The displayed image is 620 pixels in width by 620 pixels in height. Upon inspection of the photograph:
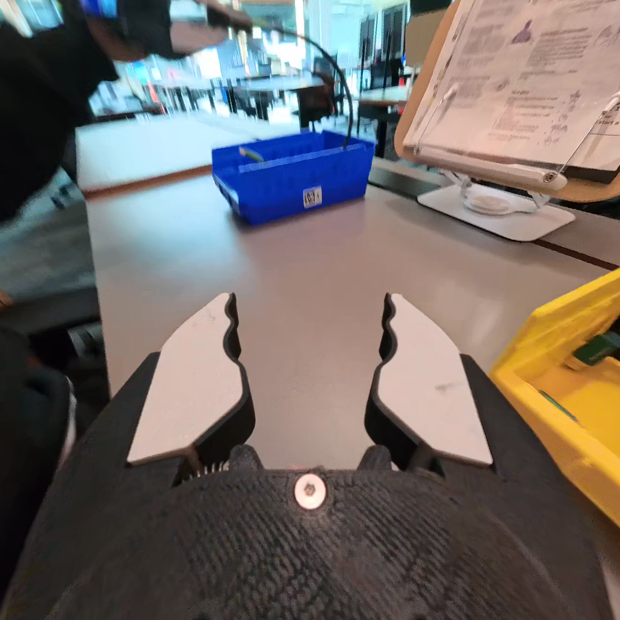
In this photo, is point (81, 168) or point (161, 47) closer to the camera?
point (161, 47)

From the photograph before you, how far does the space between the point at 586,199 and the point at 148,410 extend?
471 millimetres

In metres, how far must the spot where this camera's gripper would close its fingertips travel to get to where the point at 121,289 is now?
0.360

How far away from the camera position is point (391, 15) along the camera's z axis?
2.130 metres

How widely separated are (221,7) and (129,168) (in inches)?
24.42

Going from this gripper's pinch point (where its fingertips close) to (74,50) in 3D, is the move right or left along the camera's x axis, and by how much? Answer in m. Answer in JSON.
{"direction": "left", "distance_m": 0.267}

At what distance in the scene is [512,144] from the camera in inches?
13.66

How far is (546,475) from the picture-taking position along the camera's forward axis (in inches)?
2.21

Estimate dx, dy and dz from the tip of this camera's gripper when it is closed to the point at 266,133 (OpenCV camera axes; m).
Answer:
(-0.174, -0.695, 0.890)

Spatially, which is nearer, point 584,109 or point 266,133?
point 584,109

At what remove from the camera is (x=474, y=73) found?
1.247 ft

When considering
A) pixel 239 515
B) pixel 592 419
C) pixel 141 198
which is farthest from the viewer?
pixel 141 198

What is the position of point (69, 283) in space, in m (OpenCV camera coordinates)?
(-1.565, -0.176, 1.695)

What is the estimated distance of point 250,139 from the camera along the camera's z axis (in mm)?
963

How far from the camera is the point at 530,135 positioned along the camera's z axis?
0.336 metres

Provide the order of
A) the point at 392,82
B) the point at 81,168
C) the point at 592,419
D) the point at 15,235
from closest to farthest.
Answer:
1. the point at 592,419
2. the point at 81,168
3. the point at 15,235
4. the point at 392,82

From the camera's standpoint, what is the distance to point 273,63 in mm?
4408

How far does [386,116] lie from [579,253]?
2072mm

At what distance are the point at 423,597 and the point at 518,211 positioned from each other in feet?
1.972

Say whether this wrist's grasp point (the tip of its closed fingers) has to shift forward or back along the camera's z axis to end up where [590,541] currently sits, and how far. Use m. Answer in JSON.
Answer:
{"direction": "back", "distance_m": 0.097}

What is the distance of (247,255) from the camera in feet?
1.403

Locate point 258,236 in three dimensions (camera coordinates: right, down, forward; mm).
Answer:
(-93, -133, 472)

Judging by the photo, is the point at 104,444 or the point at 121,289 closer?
the point at 104,444

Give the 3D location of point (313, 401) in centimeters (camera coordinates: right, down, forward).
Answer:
(0.3, 8.3, 23.7)

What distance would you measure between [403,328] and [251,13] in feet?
23.100

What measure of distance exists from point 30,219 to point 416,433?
3746 millimetres

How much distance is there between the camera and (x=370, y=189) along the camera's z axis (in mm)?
605
